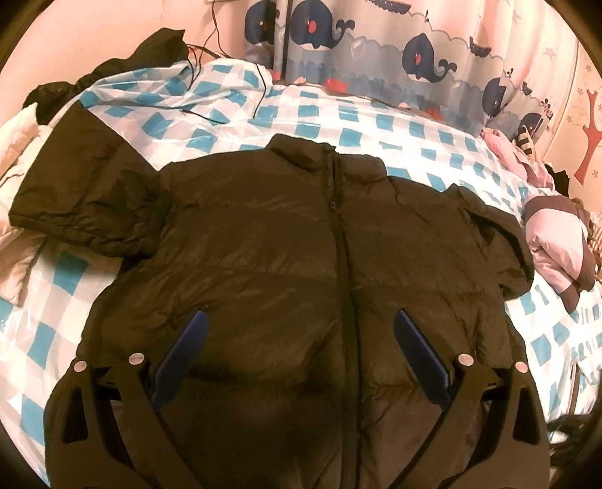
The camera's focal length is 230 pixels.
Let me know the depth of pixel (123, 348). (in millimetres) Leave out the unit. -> 151
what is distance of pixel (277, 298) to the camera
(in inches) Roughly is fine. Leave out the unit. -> 8
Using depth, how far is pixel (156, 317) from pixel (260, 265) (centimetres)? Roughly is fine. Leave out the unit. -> 12
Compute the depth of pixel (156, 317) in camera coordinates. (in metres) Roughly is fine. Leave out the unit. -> 0.18
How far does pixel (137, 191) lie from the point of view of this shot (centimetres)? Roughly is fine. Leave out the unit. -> 22
